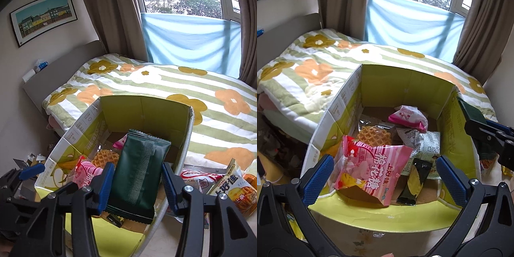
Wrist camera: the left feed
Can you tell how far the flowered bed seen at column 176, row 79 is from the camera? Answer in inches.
31.2 in or so.
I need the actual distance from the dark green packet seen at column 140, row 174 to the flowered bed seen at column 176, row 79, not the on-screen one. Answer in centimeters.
About 86.9 cm apart.
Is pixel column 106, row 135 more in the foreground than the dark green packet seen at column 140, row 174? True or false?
false
